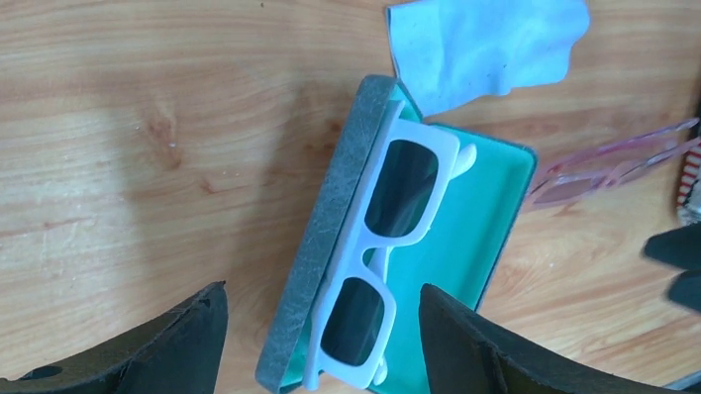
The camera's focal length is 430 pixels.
- Need the left-right offset of the small light blue cloth @ (476, 49) wrt the fingertips. (Unit: centimeters) Answer in a sentence.
- For the fingers to line up with the small light blue cloth @ (476, 49), the hand should shift 8.9 centimeters right.
- remaining gripper advance to the small light blue cloth @ (476, 49)? (Unit: centimeters) Answer in a sentence.
- Only counting the approach direction, the small light blue cloth @ (476, 49) is forward of the fingertip plane by 16.3 centimeters.
